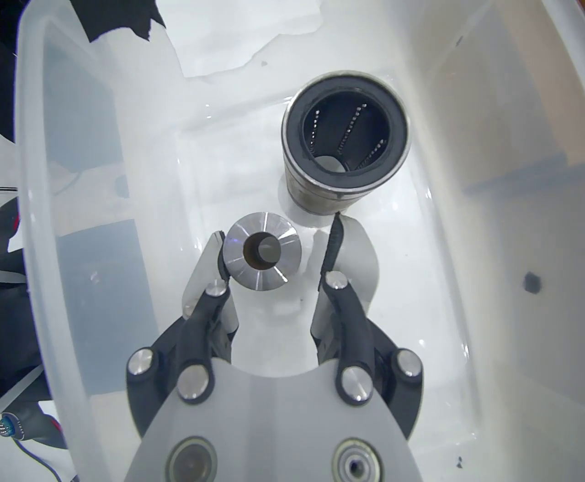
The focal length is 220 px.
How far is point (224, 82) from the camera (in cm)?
15.1
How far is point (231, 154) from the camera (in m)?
0.160
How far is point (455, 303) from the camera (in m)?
0.142
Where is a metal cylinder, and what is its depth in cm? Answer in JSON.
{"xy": [344, 134], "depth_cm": 11.6}
